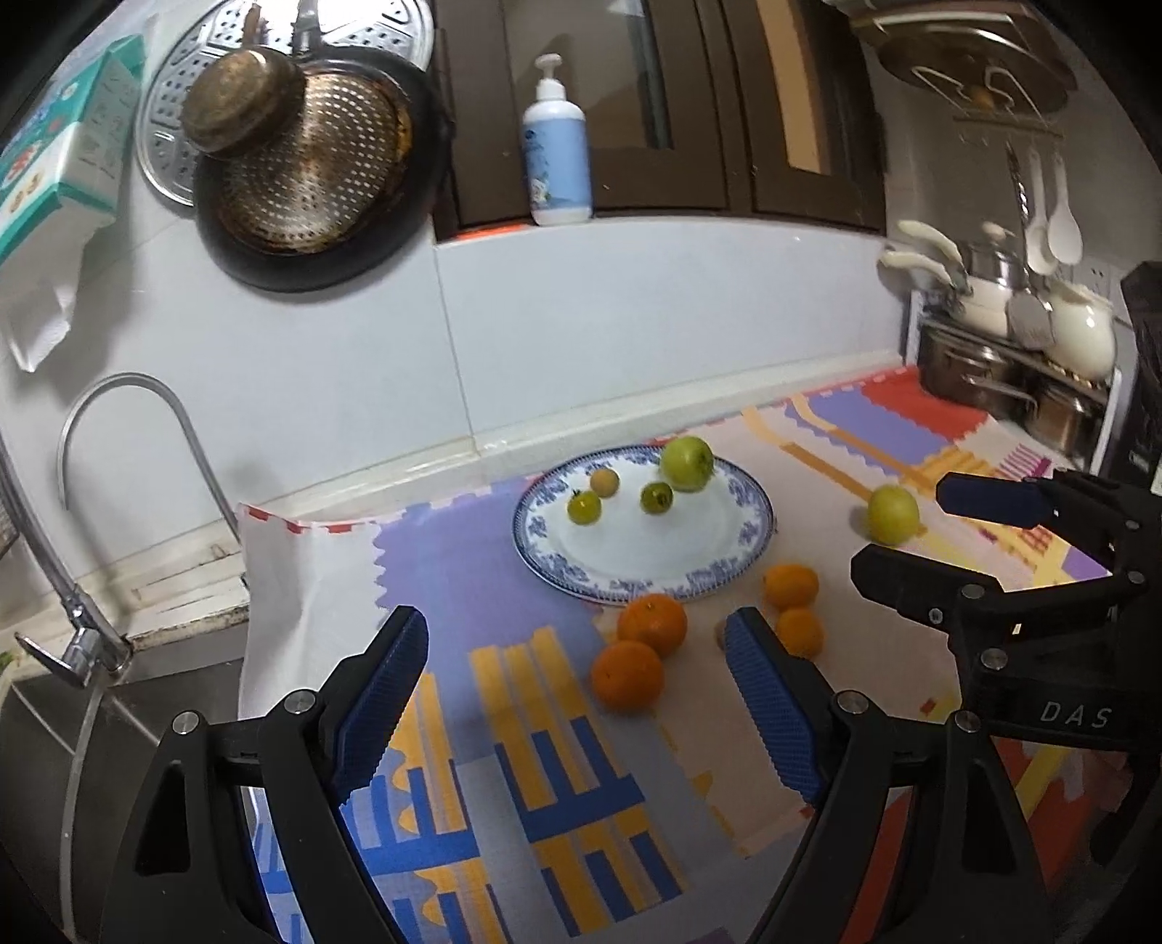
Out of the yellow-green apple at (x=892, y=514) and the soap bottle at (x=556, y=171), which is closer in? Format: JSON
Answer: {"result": "yellow-green apple"}
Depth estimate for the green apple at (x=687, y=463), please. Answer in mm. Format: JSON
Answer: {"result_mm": 383}
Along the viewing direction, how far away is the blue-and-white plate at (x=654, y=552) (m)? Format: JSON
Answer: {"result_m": 0.340}
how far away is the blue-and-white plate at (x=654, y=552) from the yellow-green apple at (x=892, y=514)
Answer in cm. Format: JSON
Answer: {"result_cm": 19.7}
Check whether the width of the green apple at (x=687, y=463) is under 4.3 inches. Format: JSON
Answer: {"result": true}
